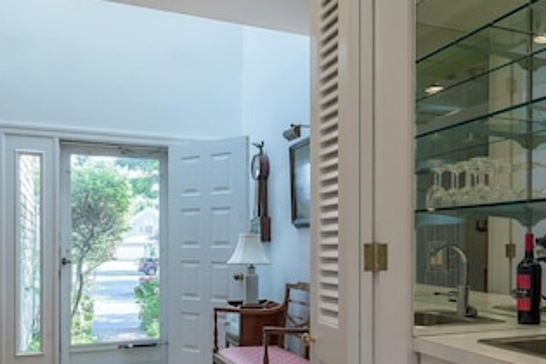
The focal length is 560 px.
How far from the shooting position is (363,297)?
1.52m

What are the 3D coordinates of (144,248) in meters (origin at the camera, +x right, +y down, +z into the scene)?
(-1.13, 0.61, 5.09)

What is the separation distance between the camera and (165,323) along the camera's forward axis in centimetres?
505

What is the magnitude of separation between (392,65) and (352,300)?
0.66 meters

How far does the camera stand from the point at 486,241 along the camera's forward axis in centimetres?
208

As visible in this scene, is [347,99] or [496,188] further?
[496,188]

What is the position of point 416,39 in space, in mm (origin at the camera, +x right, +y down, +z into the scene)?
(431, -418, 1672)

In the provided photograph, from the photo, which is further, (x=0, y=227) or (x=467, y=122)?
(x=0, y=227)

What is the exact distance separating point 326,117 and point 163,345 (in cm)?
388

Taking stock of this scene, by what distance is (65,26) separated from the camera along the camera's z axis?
4.92 meters

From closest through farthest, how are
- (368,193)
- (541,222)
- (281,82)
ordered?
(368,193) → (541,222) → (281,82)

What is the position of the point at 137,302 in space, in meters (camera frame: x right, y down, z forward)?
(-1.19, 1.09, 5.01)

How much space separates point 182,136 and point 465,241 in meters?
3.50

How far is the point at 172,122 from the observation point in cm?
511

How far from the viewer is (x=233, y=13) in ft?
11.3

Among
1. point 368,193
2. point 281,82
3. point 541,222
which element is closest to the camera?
point 368,193

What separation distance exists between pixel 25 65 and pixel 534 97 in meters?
4.05

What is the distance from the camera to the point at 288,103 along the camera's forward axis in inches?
171

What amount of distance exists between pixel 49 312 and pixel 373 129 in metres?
3.93

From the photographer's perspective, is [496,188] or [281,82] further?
[281,82]

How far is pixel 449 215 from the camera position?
190 centimetres

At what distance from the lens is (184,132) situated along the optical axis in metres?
5.14

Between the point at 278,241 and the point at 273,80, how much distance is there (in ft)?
4.32
